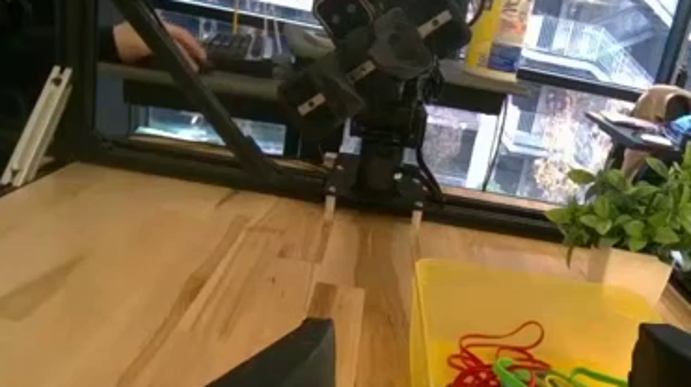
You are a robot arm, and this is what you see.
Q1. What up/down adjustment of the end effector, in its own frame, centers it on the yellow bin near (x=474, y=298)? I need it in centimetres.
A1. down by 15.8

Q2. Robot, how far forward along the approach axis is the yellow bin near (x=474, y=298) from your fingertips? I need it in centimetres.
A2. 33.5

